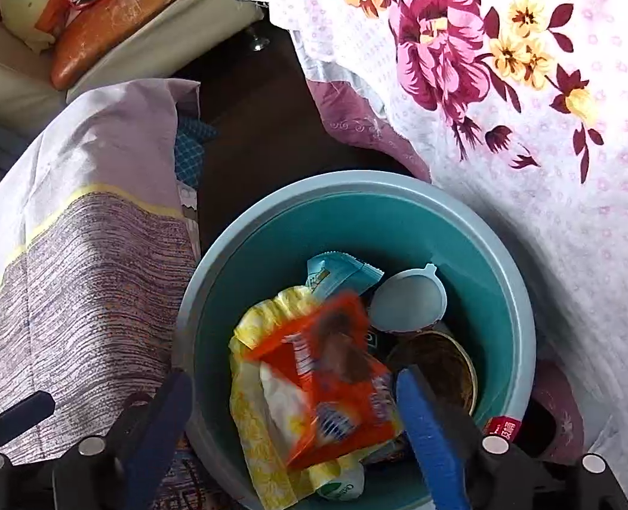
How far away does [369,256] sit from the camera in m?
0.315

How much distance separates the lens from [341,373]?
0.701ft

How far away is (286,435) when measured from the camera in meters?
0.208

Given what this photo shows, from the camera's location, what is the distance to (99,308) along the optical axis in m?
0.216

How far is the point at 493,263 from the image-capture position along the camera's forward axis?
19.8 cm

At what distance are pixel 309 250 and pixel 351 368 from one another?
116 mm

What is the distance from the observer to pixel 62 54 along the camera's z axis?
0.818 metres

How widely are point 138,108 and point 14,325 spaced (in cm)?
27.5

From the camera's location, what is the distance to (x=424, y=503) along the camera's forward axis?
0.517ft

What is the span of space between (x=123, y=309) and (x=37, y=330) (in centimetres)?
9.8

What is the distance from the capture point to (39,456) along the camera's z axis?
18.7cm

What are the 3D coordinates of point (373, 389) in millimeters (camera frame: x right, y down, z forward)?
(38, 82, 213)

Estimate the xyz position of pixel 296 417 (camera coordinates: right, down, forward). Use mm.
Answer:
(-10, 99, 210)

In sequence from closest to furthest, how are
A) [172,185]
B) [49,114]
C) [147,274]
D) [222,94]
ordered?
1. [147,274]
2. [172,185]
3. [49,114]
4. [222,94]

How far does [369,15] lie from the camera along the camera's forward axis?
262 mm

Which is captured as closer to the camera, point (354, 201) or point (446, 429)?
point (446, 429)

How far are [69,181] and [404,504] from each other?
0.372 meters

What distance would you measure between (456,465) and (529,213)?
192 millimetres

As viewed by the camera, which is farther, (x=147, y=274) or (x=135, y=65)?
(x=135, y=65)

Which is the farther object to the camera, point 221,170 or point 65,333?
point 221,170

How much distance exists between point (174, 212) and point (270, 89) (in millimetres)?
833

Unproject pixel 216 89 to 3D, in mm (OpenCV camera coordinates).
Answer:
(-316, -559, 1113)

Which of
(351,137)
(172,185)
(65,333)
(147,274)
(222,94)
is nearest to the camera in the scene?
(65,333)
